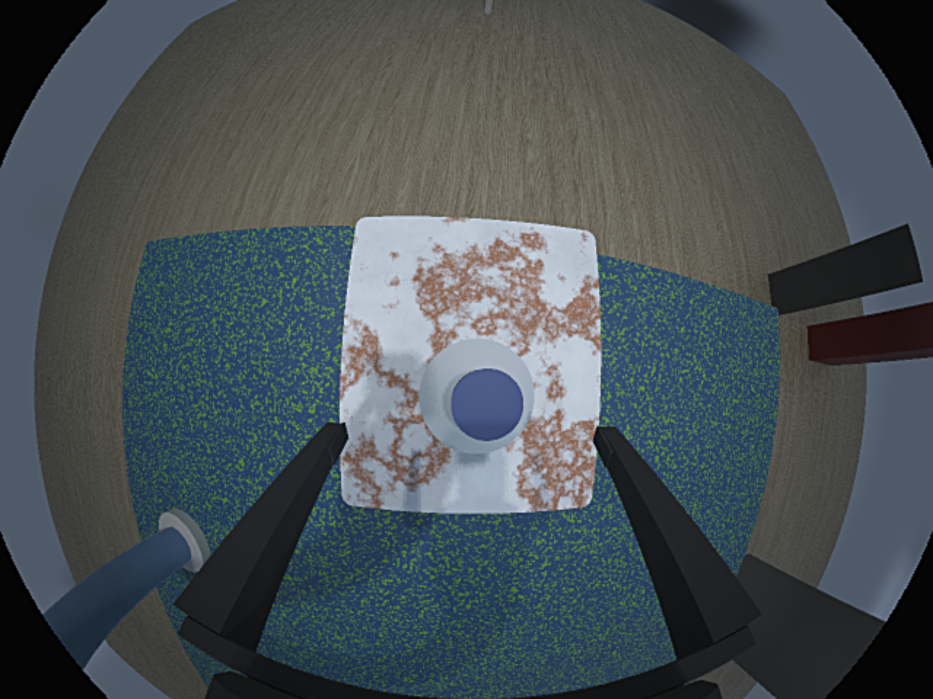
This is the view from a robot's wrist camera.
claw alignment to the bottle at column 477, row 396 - Right by 0.1 inches, up by 0.1 inches.
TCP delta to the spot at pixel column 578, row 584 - Right by 4.9 inches, down by 11.1 inches, forward by 2.5 inches.
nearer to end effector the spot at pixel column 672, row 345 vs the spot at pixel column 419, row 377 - The spot at pixel column 419, row 377.
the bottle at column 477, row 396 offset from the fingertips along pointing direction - 0.9 inches.
